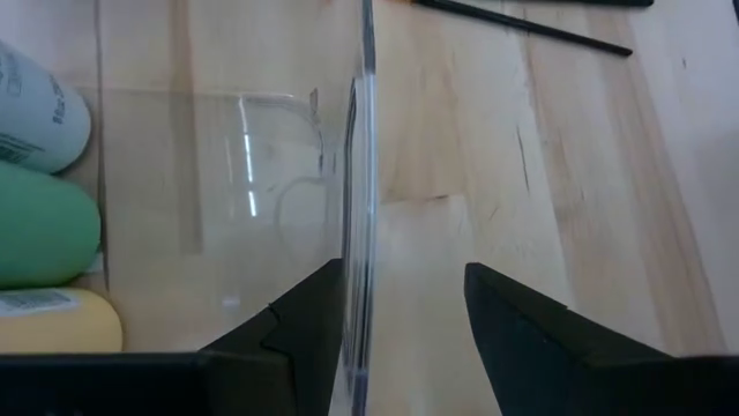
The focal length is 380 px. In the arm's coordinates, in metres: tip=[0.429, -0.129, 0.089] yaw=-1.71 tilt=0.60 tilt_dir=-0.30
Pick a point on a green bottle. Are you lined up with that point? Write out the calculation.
Green bottle: pixel (60, 217)
Going straight down, the gripper lands at: (378, 288)
Gap right in the picture ≈ -0.130 m
Gap up in the picture ≈ 0.026 m
Picture right, in the arm's axes = (cos(yaw), sin(yaw)) = (cos(-1.71), sin(-1.71)) = (-0.139, -0.990)
Picture up, in the arm's axes = (-sin(yaw), cos(yaw)) = (0.990, -0.139)
Move = gap right × picture right + gap up × picture up = -0.130 × (-0.139, -0.990) + 0.026 × (0.990, -0.139) = (0.044, 0.125) m
New position = tip + move = (0.429, -0.129) + (0.044, 0.125) = (0.473, -0.004) m
Distance to move = √(0.044² + 0.125²) = 0.133 m
Lined up (within 0.02 m)? 0.133 ≥ 0.02, so no
